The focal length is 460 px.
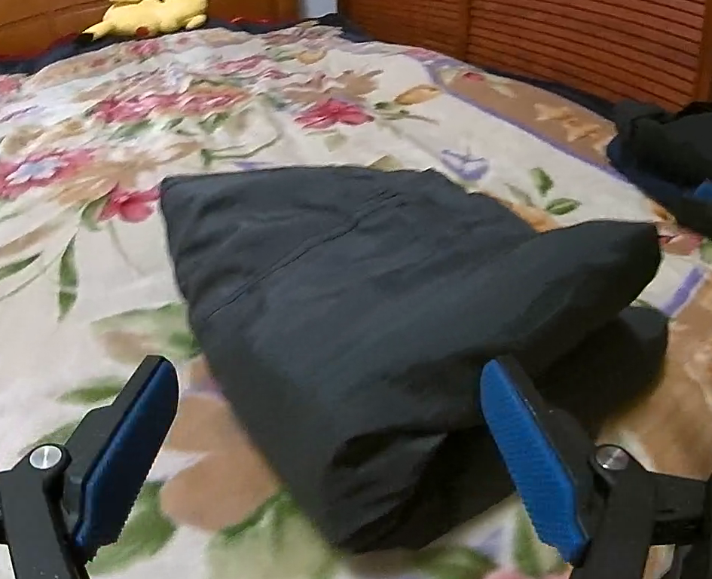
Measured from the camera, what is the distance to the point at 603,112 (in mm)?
661

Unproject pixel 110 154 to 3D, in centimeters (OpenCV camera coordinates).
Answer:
(-36.8, -19.8, 60.9)

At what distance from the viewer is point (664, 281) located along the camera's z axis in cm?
36.2

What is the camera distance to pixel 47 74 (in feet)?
3.444

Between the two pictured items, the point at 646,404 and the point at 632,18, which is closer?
the point at 646,404

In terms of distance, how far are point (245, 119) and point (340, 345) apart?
59.5cm

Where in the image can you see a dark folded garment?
(377, 309)

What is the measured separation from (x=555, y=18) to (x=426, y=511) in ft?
3.066

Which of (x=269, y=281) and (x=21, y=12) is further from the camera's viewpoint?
(x=21, y=12)

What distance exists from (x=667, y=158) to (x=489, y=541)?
42.6 cm

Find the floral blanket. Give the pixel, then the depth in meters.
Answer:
(53, 221), 0.450 meters

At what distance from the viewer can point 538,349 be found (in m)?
0.181

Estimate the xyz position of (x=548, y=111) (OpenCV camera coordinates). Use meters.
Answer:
(0.305, -0.270, 0.645)

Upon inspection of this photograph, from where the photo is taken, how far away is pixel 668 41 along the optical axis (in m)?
0.569

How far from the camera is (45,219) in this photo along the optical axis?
0.454 m

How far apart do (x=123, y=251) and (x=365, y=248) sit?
26.6 cm

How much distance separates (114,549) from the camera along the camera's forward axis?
189 millimetres

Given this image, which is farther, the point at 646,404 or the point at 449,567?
the point at 646,404

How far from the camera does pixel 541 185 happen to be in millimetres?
524
